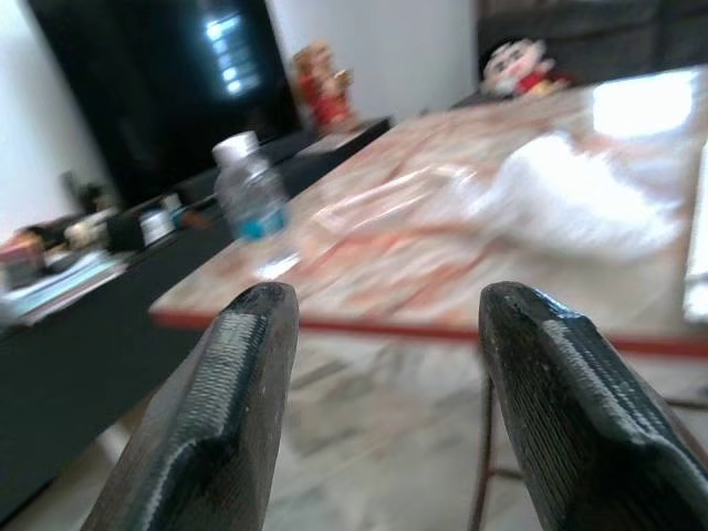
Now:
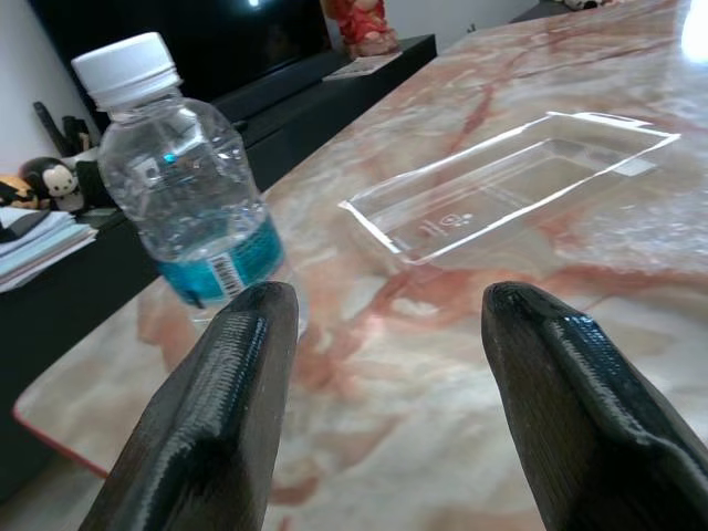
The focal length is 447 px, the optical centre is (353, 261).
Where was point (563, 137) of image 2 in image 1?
[434, 180]
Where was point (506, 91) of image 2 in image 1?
[415, 157]
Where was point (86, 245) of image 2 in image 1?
[116, 277]
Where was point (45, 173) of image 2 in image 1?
[71, 227]
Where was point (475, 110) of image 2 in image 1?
[395, 168]
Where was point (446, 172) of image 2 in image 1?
[371, 199]
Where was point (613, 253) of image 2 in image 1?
[435, 223]
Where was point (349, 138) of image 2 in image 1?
[315, 189]
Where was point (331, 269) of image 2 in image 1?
[309, 243]
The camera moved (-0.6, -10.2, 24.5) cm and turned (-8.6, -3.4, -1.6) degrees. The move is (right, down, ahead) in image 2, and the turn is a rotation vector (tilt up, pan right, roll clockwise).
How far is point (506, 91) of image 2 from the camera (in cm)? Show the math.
In image 1: (415, 157)
Lens distortion: small
With the camera's turn undone = (415, 157) rotated by (8.6, 3.4, 1.6) degrees = (450, 84)
Disparity in x = 450 - 506 = -56 px
Pixels from centre = 450 - 353 = 97 px
Depth = (focal length * move right - pixels from centre * move ahead) / disparity = (447 * (-0.6) - 97 * 24.5) / (-56) = (-268.2 - 2376.5) / (-56) = -2644.7 / (-56) = 47.2 cm
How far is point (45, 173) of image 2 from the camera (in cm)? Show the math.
In image 1: (71, 227)
Lens distortion: small
With the camera's turn undone = (71, 227) rotated by (8.6, 3.4, 1.6) degrees = (103, 153)
Disparity in x = 103 - 45 = 58 px
Pixels from centre = 103 - 353 = -250 px
Depth = (focal length * move right - pixels from centre * move ahead) / disparity = (447 * (-0.6) - (-250) * 24.5) / 58 = (-268.2 - (-6125)) / 58 = 5856.8 / 58 = 101.0 cm
